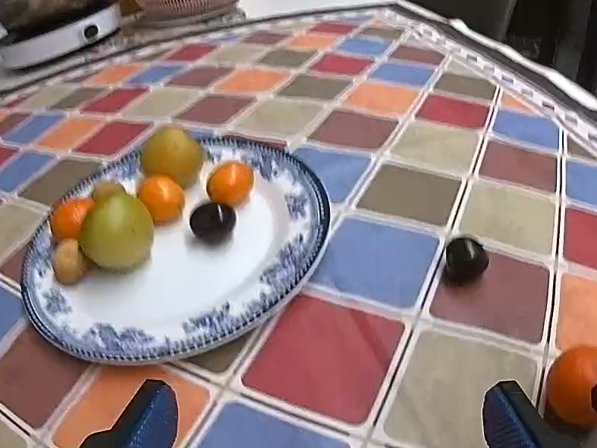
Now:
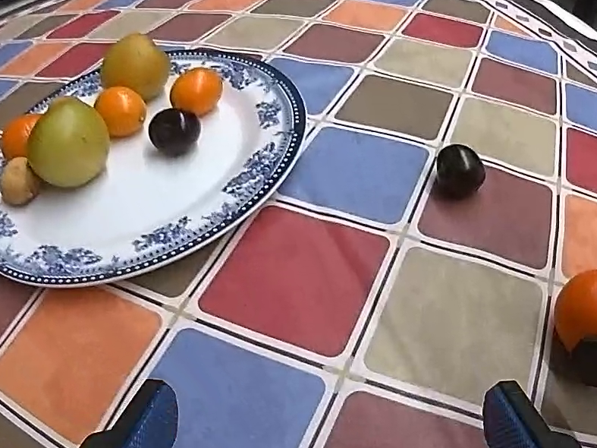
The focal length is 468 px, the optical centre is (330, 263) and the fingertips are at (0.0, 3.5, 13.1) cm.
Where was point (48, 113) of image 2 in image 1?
[95, 201]
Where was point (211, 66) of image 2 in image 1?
[241, 157]
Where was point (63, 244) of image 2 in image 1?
[117, 324]
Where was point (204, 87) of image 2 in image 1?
[237, 180]
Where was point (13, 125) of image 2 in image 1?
[61, 206]
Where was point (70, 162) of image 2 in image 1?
[119, 249]
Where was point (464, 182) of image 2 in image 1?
[470, 269]
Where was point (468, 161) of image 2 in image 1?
[473, 251]
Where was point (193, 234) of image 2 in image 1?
[236, 320]
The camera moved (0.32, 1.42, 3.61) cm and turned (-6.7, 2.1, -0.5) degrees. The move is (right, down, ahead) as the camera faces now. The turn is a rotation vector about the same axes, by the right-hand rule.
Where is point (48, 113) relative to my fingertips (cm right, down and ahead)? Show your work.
Match in image 1: (95, 201)
Lens distortion: too large to triangulate
Depth by eye ≈ 21.0 cm
Right of the camera ≈ -15.3 cm
Down from the camera ≈ -8.1 cm
From the fingertips = (right, down, depth) − fingertips = (-15.3, -8.1, 21.0) − (0.0, 3.5, 13.1) = (-15.3, -11.6, 7.9) cm
Would the fingertips close on that exact spot? no
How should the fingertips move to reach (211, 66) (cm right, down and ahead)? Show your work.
Match in image 1: (241, 157)
Lens distortion: too large to triangulate
Depth by eye ≈ 30.7 cm
Right of the camera ≈ -8.6 cm
Down from the camera ≈ -14.2 cm
From the fingertips = (right, down, depth) − fingertips = (-8.6, -14.2, 30.7) − (0.0, 3.5, 13.1) = (-8.6, -17.7, 17.6) cm
Would the fingertips close on that exact spot? no
